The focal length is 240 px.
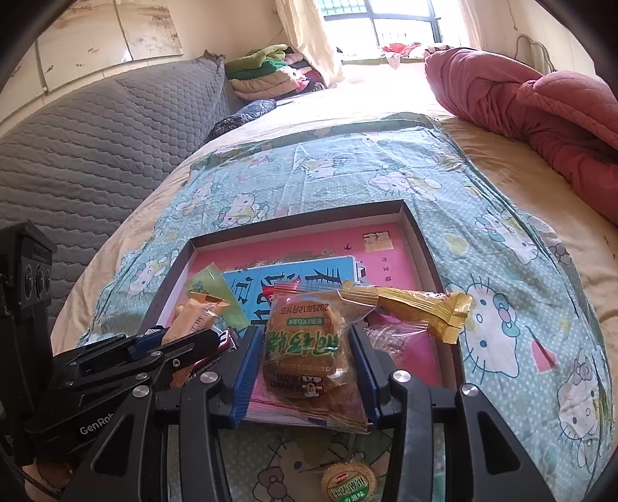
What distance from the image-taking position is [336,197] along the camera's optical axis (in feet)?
1.126

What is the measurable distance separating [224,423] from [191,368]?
3.60 inches

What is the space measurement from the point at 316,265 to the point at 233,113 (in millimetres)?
1535

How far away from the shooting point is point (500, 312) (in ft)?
0.533

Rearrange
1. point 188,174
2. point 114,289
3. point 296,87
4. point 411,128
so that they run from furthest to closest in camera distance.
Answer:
point 296,87 > point 188,174 > point 411,128 > point 114,289

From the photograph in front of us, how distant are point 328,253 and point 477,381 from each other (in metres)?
0.199

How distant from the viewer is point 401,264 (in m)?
0.226

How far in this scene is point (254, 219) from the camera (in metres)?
0.361

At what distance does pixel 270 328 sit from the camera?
0.379 feet

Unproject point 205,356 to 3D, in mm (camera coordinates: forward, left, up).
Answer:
(141, 67, -57)

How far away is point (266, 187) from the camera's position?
42.4 cm

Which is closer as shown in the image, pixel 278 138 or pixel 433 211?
pixel 433 211

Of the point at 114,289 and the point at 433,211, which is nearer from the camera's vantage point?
the point at 433,211

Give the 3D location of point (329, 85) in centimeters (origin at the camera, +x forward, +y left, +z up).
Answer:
(168.7, -21.3, 170.7)

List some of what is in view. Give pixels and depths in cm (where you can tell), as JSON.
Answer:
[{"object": "round green-labelled snack", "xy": [350, 481]}, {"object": "red quilt", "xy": [541, 112]}, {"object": "gold packet", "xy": [417, 309], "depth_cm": 14.4}, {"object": "clear cake packet", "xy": [309, 348]}]

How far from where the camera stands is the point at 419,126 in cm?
48.3

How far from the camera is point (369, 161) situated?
1.314 feet

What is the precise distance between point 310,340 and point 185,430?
65mm
